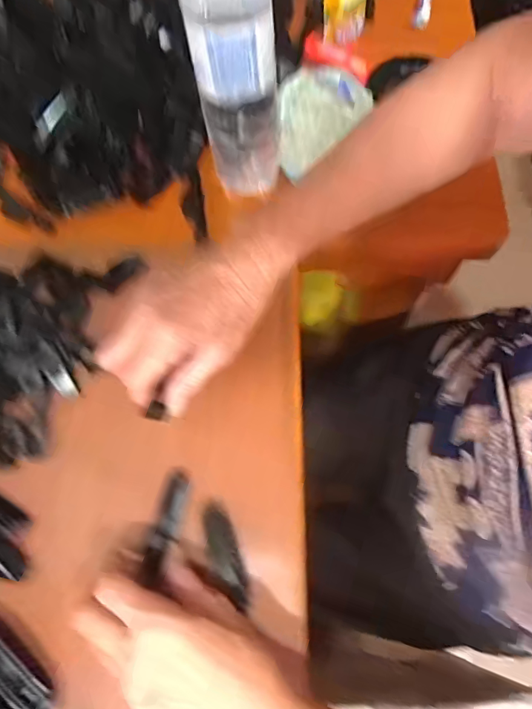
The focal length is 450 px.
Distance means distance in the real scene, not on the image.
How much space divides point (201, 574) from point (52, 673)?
0.120 metres

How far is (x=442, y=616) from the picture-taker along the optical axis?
386 mm

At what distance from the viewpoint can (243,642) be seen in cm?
26.5

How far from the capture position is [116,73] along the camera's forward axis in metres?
0.433

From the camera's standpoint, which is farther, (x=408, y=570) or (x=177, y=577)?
(x=408, y=570)

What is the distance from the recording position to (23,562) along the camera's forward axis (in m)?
0.338

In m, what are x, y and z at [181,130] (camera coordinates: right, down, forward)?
(-0.075, -0.203, 0.440)

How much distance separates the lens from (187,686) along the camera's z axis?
0.256 metres

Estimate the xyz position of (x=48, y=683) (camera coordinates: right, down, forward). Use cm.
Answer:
(-15.0, 23.0, 30.9)

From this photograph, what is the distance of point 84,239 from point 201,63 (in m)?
0.182

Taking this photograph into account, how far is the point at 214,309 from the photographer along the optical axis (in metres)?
0.302

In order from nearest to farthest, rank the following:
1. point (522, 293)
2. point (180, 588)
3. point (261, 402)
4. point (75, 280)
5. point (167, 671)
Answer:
1. point (167, 671)
2. point (180, 588)
3. point (261, 402)
4. point (75, 280)
5. point (522, 293)

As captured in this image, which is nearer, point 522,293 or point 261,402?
point 261,402

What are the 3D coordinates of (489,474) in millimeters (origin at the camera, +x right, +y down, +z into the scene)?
(160, 86, 300)

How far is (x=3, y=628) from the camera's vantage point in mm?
319

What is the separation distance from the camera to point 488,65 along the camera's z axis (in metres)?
0.285

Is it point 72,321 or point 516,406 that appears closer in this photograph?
point 516,406

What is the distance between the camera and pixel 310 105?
403mm

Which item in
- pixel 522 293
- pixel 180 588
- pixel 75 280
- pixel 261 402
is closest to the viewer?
pixel 180 588

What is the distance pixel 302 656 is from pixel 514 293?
136.6 cm

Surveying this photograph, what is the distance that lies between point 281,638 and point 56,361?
282 mm

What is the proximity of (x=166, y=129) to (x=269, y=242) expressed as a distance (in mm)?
205

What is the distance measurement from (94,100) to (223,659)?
46.1 centimetres
